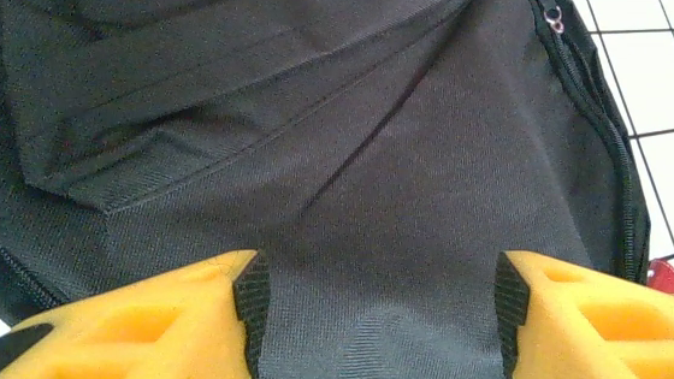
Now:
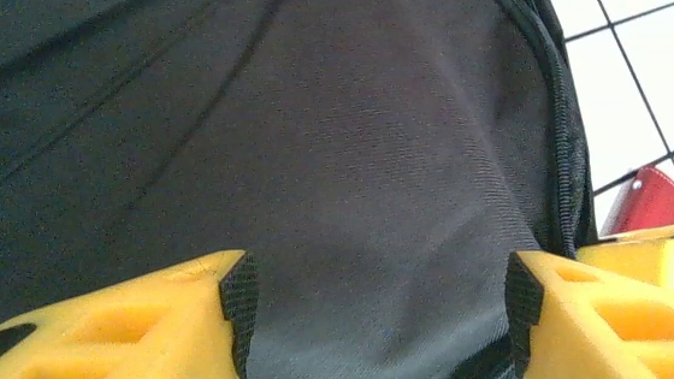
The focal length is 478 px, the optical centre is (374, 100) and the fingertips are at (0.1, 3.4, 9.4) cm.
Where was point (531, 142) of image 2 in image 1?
[601, 210]
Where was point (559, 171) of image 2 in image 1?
[625, 233]
